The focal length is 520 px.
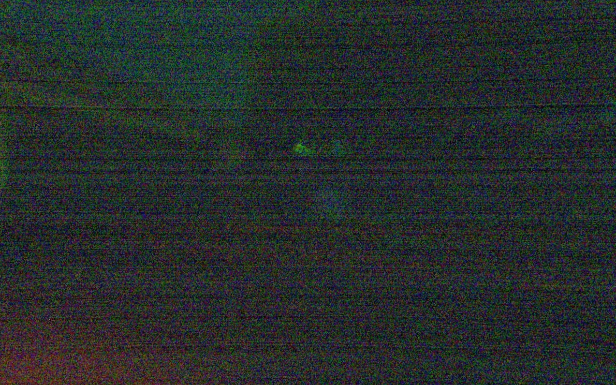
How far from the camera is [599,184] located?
83.7 feet

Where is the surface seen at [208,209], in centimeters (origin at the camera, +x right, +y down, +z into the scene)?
(-865, 141, 4411)

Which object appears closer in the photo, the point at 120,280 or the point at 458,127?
the point at 120,280

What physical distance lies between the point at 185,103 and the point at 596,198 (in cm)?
2213

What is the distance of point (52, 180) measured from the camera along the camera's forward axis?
58900 millimetres

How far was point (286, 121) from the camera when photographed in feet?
116

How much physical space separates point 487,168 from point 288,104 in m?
13.3

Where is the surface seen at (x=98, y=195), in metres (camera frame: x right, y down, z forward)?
(-26.33, 0.41, 62.70)

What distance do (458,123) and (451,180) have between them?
16.9 feet

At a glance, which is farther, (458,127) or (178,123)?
(178,123)

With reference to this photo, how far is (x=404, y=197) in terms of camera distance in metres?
30.6

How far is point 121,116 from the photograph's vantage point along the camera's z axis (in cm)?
2718

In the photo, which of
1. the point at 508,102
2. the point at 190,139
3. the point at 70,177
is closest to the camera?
the point at 508,102

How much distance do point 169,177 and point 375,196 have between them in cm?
2988

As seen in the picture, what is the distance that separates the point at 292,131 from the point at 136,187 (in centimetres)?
3193

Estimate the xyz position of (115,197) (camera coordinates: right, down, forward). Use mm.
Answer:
(-23269, 580, 60304)

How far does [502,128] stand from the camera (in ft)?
109

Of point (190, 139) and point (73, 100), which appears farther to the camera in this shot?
point (190, 139)

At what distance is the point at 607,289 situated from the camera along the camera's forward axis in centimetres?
622

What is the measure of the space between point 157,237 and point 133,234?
62.0 inches

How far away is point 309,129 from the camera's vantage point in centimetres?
3044

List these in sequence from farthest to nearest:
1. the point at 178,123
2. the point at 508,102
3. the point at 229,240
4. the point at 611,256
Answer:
the point at 178,123, the point at 508,102, the point at 229,240, the point at 611,256

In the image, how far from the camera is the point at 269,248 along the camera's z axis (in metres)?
11.5
